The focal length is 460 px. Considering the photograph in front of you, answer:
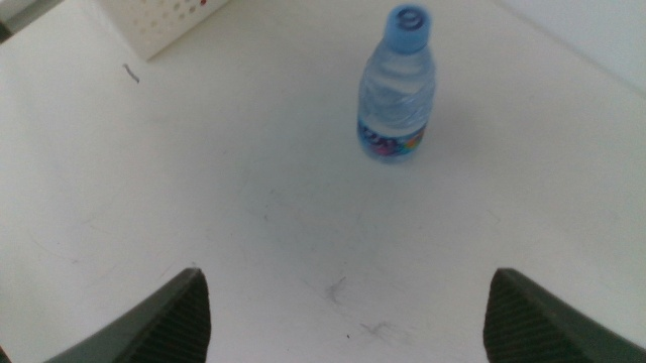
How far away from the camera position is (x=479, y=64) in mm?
491

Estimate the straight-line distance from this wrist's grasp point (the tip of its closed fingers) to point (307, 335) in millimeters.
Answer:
286

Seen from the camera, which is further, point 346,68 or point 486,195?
point 346,68

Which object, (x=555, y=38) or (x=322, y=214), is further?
(x=555, y=38)

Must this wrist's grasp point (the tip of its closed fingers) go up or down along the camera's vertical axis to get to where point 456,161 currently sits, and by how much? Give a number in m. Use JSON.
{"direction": "up", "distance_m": 0.050}

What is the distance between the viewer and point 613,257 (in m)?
0.409

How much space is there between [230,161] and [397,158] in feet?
0.539

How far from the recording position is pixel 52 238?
1.419ft

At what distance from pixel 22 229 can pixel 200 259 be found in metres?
0.178

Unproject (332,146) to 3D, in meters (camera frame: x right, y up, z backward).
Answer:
(0.009, 0.034, -0.456)

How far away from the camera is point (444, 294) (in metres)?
0.400

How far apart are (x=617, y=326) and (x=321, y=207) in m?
0.271

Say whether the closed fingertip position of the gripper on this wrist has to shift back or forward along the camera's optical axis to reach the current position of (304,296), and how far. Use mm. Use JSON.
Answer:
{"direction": "forward", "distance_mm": 280}

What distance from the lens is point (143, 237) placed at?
0.428 meters

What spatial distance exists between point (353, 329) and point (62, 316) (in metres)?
0.256

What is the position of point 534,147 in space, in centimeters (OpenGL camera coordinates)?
(20.7, 3.2, -44.9)

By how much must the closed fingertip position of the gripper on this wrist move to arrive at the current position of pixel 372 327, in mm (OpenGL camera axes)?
(35, -92, -267)

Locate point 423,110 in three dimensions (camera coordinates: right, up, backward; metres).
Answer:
(0.083, 0.058, -0.379)

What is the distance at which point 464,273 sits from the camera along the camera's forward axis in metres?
0.407

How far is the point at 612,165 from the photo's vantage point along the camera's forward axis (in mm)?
442

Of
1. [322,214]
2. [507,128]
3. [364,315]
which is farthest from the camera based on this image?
[507,128]

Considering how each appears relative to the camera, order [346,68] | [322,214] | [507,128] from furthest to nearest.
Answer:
[346,68], [507,128], [322,214]

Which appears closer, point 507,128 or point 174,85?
point 507,128

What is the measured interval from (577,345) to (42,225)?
0.476 meters

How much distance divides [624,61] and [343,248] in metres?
0.345

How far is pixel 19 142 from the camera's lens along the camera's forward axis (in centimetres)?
47.7

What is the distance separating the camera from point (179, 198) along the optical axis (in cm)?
44.2
